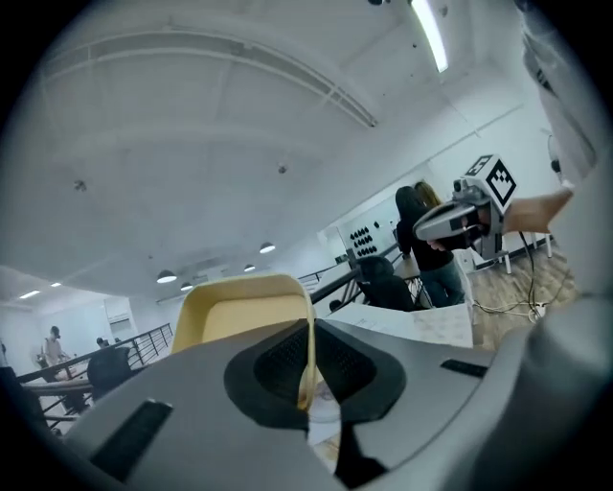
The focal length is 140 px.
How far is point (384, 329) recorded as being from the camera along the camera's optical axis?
0.335 meters

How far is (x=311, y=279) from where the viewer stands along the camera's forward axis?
5.652 meters

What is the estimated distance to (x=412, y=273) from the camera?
54.12 inches

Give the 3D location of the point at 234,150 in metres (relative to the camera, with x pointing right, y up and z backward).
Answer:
(-1.394, 1.822, -2.258)

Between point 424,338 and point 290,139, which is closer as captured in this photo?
point 424,338

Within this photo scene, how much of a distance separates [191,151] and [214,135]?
525mm

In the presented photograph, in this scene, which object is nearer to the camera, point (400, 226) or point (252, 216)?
point (400, 226)

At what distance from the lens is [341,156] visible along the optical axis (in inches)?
124.35

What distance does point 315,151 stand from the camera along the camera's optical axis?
10.211 ft

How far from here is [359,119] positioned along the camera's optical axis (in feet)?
7.182

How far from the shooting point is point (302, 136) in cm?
255.9

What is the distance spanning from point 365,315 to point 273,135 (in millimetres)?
3106

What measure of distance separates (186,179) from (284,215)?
335.2 centimetres

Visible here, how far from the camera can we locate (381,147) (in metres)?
2.469

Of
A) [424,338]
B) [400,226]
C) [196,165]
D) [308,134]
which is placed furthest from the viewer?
[308,134]

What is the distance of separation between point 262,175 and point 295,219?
197.1 centimetres

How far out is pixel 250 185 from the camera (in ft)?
11.035

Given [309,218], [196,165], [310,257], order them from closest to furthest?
[196,165]
[309,218]
[310,257]

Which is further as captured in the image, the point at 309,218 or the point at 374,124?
the point at 309,218

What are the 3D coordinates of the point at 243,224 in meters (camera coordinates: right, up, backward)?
(-2.278, 0.775, -4.841)

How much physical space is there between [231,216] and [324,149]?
3.279m

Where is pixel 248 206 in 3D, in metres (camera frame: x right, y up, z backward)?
(-1.798, 1.210, -4.099)

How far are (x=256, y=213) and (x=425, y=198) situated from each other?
14.784 ft
